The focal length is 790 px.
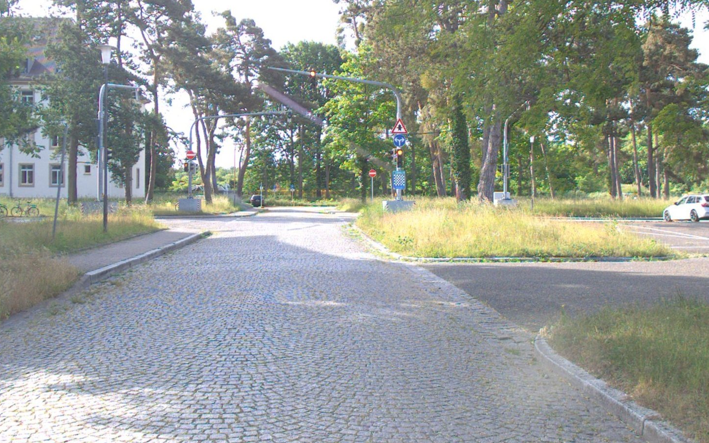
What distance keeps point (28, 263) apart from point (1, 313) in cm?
406

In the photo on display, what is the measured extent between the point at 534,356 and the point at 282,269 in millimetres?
8256

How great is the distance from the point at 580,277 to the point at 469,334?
240 inches

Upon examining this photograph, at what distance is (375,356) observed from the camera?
7524 mm

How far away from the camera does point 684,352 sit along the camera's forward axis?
647 centimetres

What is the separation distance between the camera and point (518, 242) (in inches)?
765

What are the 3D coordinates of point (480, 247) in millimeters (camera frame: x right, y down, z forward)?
(3095, 602, 19550)

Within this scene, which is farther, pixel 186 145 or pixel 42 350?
pixel 186 145

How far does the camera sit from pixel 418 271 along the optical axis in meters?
16.4

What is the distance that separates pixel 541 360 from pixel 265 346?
2694mm

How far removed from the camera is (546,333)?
28.1 ft

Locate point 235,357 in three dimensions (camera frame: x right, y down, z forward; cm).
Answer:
(-111, 121, 739)

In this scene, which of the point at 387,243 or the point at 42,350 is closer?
the point at 42,350

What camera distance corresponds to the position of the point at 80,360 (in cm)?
738

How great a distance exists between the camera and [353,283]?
13463mm

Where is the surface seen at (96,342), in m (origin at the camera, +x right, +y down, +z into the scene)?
(-2.71, 1.22, 8.28)

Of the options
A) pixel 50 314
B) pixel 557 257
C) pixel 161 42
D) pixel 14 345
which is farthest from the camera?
pixel 161 42

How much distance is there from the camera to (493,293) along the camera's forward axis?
40.9 ft

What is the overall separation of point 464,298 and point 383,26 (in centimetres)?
440

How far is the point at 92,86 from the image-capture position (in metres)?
49.0

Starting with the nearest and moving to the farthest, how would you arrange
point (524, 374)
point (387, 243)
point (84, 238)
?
point (524, 374)
point (84, 238)
point (387, 243)

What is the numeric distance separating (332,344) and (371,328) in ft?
3.59

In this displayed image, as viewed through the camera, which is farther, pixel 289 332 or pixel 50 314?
pixel 50 314
